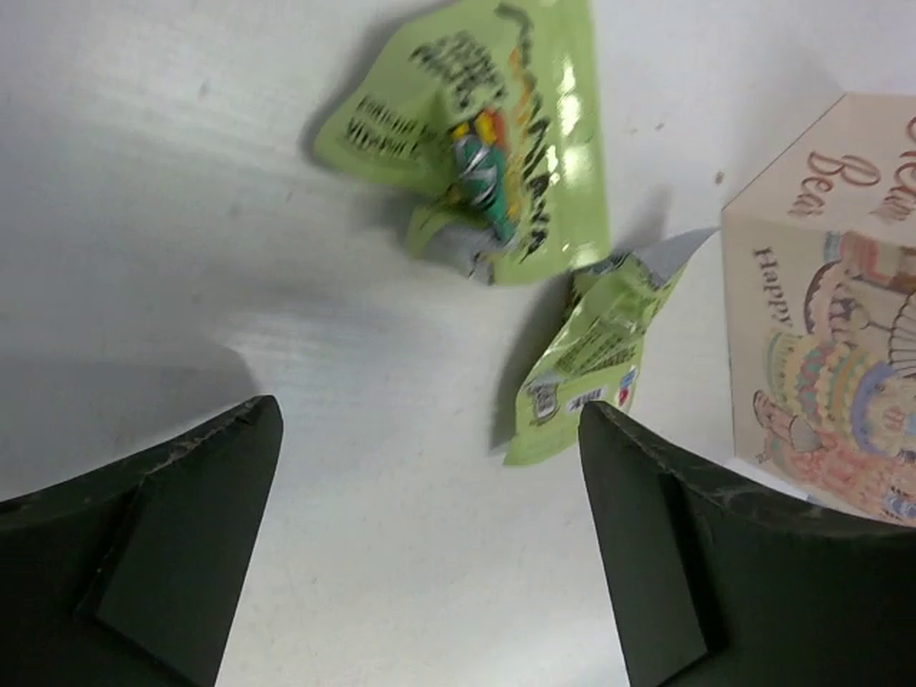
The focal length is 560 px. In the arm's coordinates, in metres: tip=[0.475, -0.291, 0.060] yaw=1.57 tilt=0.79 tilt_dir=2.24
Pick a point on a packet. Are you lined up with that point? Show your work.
Packet: pixel (473, 115)
Spot straight below the gripper: (360, 366)
Gap right in the picture ≈ 0.020 m
Gap up in the picture ≈ 0.072 m
Picture right, in the arm's axes = (cos(yaw), sin(yaw)) = (cos(1.57), sin(1.57)) = (0.001, 1.000)
Picture up, in the arm's axes = (-sin(yaw), cos(yaw)) = (-1.000, 0.001)
Move = gap right * picture right + gap up * picture up = 0.020 * (0.001, 1.000) + 0.072 * (-1.000, 0.001) = (-0.072, 0.020) m
Goal = tip + move = (0.475, -0.291) + (-0.072, 0.020) = (0.403, -0.271) m
Distance to move = sqrt((-0.072)^2 + 0.020^2) = 0.075 m
Lined up (within 0.02 m)? 0.075 >= 0.02, so no
